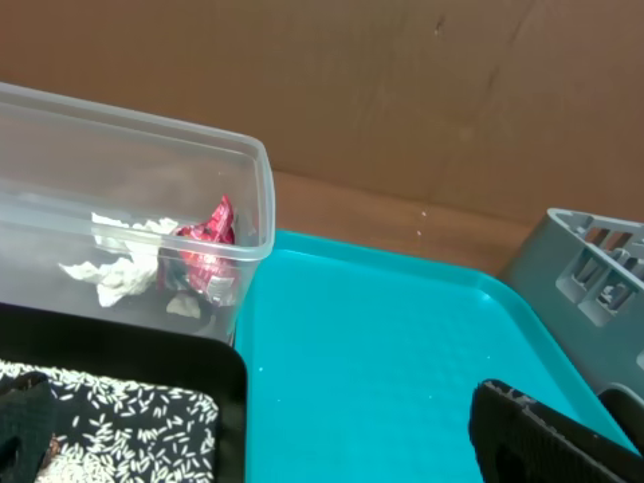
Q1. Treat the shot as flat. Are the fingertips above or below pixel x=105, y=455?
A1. Above.

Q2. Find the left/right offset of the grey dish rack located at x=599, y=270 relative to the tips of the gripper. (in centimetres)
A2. Right 31.3 cm.

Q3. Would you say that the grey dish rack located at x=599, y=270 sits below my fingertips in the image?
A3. No.

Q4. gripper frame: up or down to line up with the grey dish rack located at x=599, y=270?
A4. Down.

